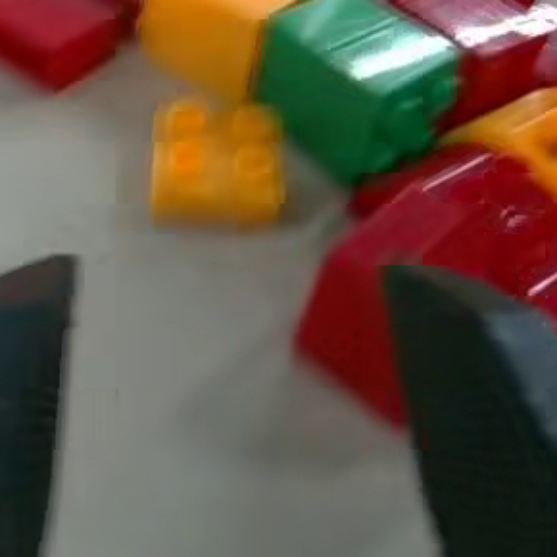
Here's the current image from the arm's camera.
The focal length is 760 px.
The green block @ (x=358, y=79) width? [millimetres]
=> It measures about 48 millimetres.
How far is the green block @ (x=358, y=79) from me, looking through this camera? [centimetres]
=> 17.1 centimetres, roughly.
